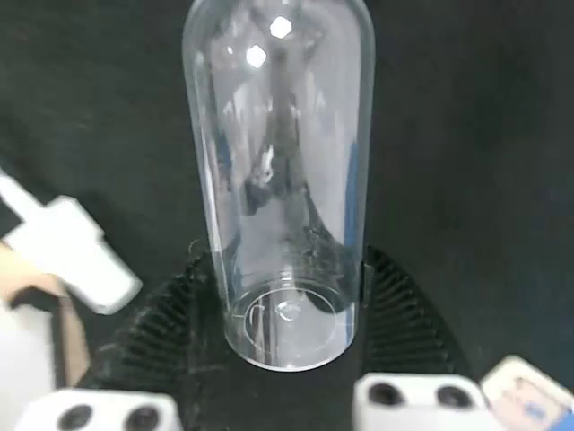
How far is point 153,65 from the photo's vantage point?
5.36 inches

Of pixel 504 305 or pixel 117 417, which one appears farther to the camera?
pixel 504 305

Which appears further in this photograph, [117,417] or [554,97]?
[554,97]

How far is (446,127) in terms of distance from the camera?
16.7 cm

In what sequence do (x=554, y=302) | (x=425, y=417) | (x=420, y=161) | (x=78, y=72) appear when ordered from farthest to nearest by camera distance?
1. (x=554, y=302)
2. (x=420, y=161)
3. (x=78, y=72)
4. (x=425, y=417)

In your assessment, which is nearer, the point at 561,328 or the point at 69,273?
the point at 69,273

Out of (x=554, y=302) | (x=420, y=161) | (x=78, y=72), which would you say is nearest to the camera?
(x=78, y=72)

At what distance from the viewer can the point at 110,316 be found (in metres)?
0.169

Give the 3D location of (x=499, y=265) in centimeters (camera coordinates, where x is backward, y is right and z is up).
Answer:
(-20.2, 10.8, -2.7)

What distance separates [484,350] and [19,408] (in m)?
0.230

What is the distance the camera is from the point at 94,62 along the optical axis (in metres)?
0.132

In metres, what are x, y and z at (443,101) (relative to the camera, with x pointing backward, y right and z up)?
(-0.162, 0.064, 0.043)

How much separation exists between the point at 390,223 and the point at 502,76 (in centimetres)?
7.3

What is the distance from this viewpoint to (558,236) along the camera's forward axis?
0.663ft

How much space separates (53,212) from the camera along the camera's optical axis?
5.72 inches

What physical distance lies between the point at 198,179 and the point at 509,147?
13.3cm

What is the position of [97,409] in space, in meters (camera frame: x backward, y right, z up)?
(-0.075, -0.034, -0.036)

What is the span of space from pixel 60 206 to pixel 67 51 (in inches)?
2.07

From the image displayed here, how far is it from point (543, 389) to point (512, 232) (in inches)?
4.73

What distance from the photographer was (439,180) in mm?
176

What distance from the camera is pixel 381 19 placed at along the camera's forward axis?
14.5 cm

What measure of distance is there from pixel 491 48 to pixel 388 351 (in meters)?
0.128

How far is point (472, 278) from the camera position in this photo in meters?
0.203
